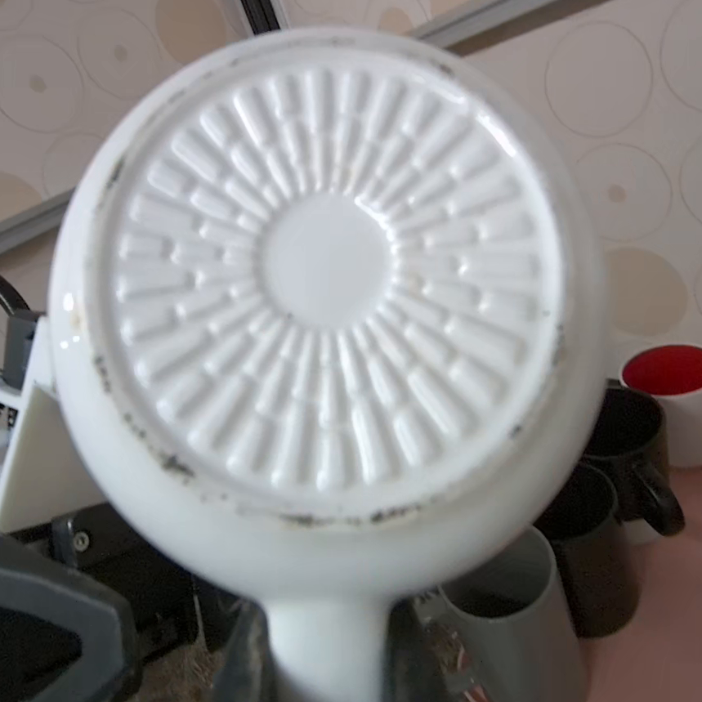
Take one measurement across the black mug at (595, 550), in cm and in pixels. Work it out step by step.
Real span ~ 5.3 cm
Edge pixels: (558, 564), (625, 539)
Span in pixels = sqrt((625 - 558)**2 + (564 - 539)**2) = 72 px
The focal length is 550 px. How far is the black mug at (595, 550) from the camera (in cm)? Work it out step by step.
Depth = focal length * real span / span in pixels = 550 * 5.3 / 72 = 40.5 cm
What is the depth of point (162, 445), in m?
0.071
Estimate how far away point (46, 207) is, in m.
0.638
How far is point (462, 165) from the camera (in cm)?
8.4
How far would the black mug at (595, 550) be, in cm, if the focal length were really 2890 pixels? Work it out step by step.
Depth = focal length * real span / span in pixels = 2890 * 5.3 / 72 = 212.7 cm
